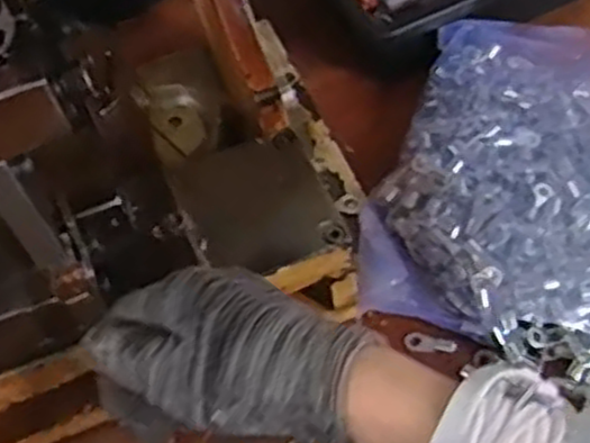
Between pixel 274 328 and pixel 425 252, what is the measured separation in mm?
192

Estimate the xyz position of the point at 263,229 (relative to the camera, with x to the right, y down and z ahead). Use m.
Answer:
(-0.016, 0.004, 0.439)

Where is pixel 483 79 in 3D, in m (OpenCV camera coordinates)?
(0.122, -0.091, 0.546)

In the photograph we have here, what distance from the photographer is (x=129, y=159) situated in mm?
455

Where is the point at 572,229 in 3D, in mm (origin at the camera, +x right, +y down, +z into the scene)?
(158, 5, 480)

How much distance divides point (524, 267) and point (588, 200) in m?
0.06

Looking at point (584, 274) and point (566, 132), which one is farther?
point (566, 132)

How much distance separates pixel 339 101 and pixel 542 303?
0.21m

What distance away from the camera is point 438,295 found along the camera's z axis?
0.49m

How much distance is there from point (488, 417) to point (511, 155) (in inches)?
10.05

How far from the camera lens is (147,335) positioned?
1.102 ft

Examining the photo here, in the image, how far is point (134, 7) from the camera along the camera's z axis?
64.8cm

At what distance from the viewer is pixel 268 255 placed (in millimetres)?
432

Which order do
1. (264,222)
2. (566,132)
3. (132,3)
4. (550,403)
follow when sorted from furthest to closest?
(132,3), (566,132), (264,222), (550,403)

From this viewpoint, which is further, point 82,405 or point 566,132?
point 566,132

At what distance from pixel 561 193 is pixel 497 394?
0.743 feet

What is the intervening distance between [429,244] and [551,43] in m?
0.17

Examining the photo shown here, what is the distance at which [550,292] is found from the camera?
467mm

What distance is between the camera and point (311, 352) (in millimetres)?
304

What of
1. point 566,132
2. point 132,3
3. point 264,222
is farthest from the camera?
point 132,3

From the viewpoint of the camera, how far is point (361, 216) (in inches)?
20.27

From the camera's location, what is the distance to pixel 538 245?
0.47 metres

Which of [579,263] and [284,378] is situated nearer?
[284,378]
